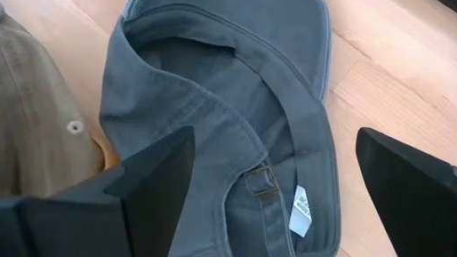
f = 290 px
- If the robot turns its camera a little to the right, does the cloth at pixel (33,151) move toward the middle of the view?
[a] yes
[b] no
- b
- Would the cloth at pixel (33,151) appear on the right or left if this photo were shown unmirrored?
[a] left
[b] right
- a
